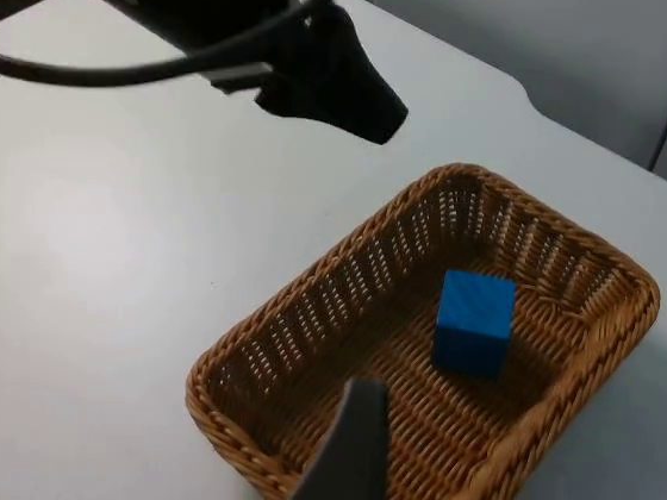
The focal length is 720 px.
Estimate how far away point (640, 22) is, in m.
0.658
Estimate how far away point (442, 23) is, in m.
0.844
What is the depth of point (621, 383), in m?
0.532
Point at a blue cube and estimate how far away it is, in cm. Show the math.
Pixel: (474, 324)
Endpoints: (465, 373), (482, 276)
Apparent span = √((482 − 465)² + (373 − 276)²) = 98 px
Physical span ≈ 7.1 cm
Depth = focal length × physical span / apparent span = 720 × 7.1 / 98 = 52.2 cm
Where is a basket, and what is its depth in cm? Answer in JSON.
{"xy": [355, 316], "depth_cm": 54.7}
